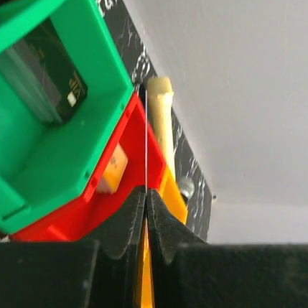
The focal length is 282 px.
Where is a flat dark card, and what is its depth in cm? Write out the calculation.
Pixel: (50, 80)
Edges: (21, 98), (70, 59)
Size in pixels = √((70 - 21)² + (98 - 59)²) = 63 px
True size ≈ 6.1 cm
Distance = focal length × true size / size in pixels = 282 × 6.1 / 63 = 27.3 cm
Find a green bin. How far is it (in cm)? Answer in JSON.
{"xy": [11, 158], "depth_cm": 24.9}
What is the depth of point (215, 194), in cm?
98.4
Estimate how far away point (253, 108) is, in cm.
61.7
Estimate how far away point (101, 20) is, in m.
0.251
